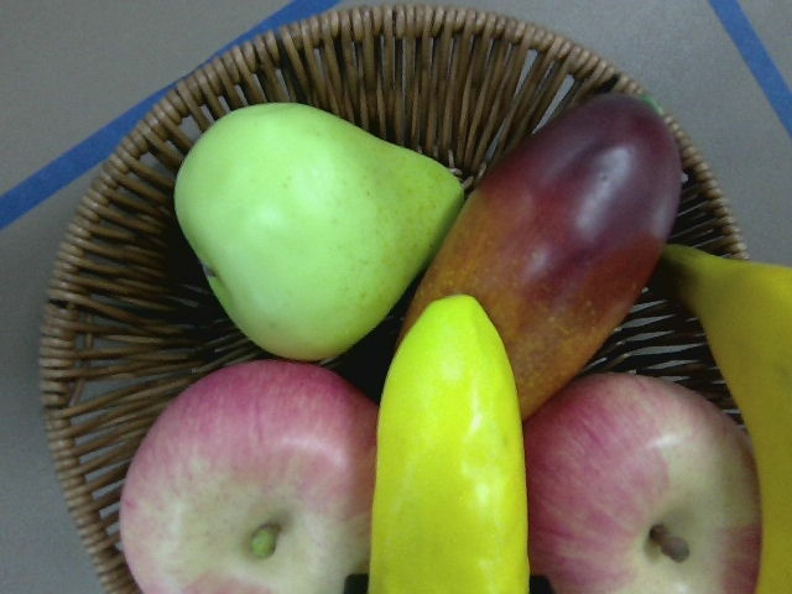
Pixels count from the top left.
1. If someone meant to list the dark red fruit at column 569, row 234 and the pear from left to right but mistakenly went right to left, which would they name first, the pear or the dark red fruit at column 569, row 234?
(A) the dark red fruit
(B) the pear
(A)
2. Setting something down next to the pear but not between the dark red fruit at column 569, row 234 and the pear, which side of the pear should it go, right or left?
(A) right
(B) left
(B)
